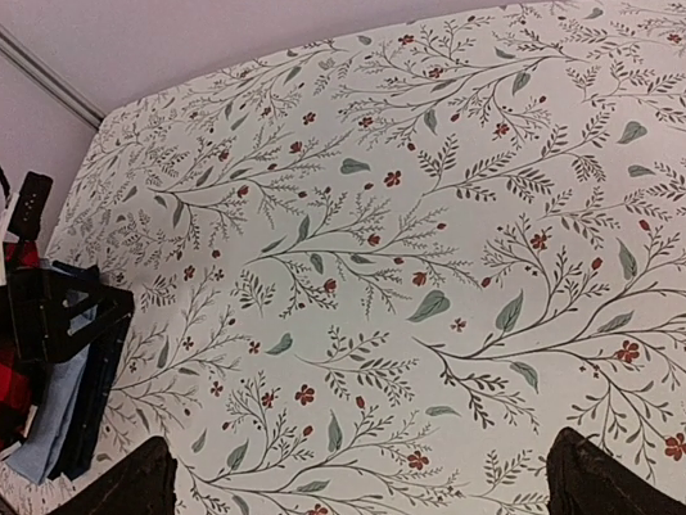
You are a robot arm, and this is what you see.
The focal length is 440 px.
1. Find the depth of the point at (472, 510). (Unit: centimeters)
25.2
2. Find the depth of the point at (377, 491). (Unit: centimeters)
28.4
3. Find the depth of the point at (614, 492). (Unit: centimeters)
6.3
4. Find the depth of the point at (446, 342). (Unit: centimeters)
30.8
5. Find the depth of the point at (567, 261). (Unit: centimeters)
29.1
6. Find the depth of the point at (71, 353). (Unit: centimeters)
26.9
